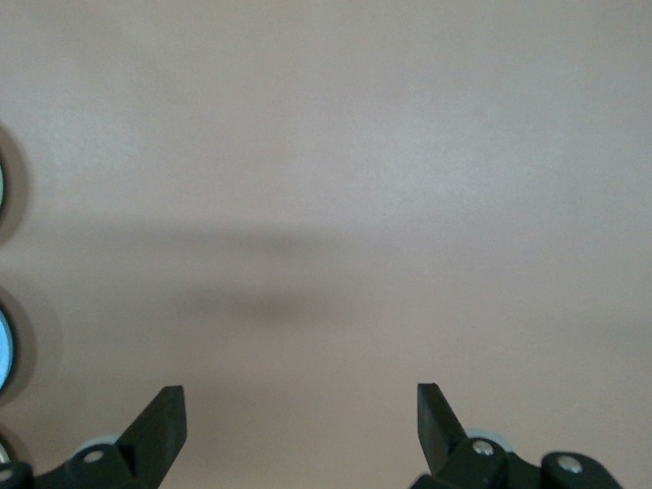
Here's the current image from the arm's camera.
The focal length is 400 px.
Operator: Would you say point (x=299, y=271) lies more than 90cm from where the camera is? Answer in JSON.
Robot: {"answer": false}
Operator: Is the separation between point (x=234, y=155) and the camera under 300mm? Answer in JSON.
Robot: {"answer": false}
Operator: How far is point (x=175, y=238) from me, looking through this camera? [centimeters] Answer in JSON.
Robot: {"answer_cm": 50.3}
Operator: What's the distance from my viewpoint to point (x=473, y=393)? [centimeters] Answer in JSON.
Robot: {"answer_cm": 50.8}
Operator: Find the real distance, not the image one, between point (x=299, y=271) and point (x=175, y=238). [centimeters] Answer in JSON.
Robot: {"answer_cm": 16.3}
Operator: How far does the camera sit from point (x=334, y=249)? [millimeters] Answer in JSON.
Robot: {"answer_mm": 494}
